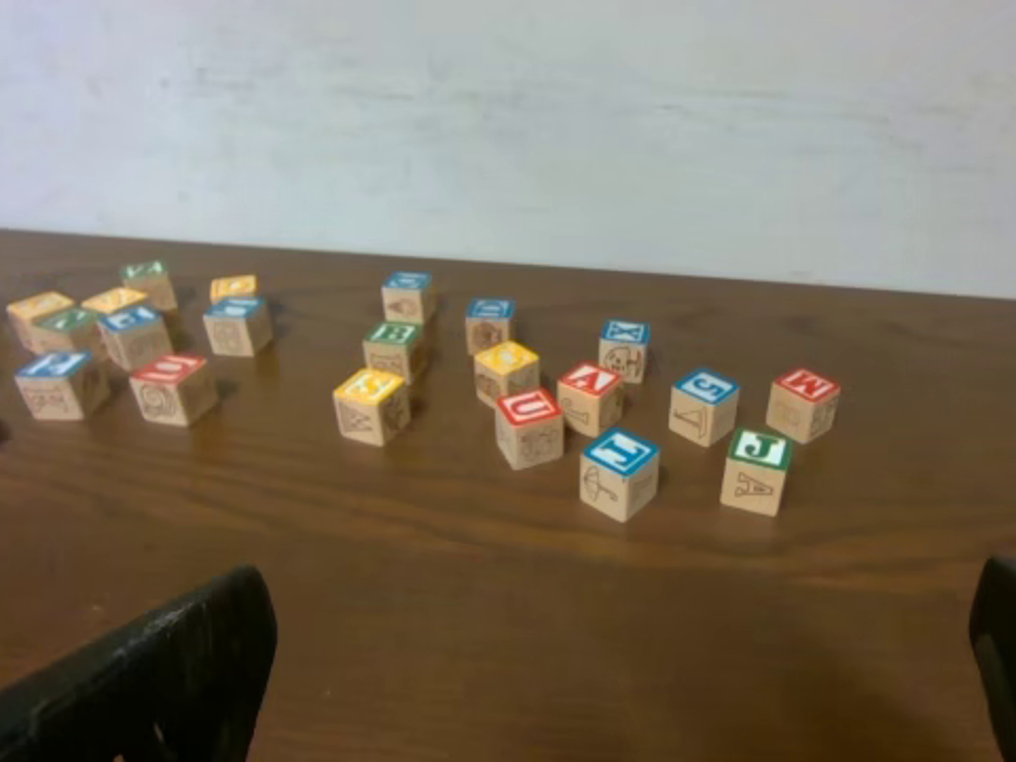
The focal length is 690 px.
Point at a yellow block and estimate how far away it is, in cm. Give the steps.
Position in the image: (371, 384)
Endpoints: (339, 386), (401, 386)
Apparent size = 401 - 339 = 62 px
True size ~ 3.5 cm
Depth = focal length * true size / apparent size = 690 * 3.5 / 62 = 39.0 cm
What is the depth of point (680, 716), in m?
0.258
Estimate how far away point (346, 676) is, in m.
0.268
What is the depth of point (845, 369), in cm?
48.5
